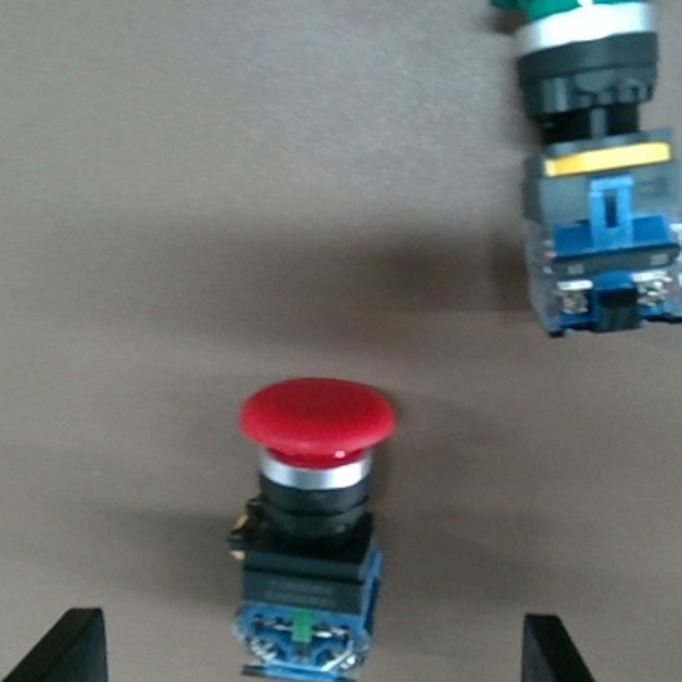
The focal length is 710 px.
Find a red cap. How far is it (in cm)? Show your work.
Position in the image: (316, 424)
Edges: (241, 422), (393, 422)
Size in the image = 393 - 241 = 152 px
Real size ≈ 3.7 cm
Distance from the camera = focal length × real size / size in the image = 710 × 3.7 / 152 = 17.3 cm
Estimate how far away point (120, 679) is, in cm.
23.2
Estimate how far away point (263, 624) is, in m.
0.190
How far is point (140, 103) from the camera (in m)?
0.183
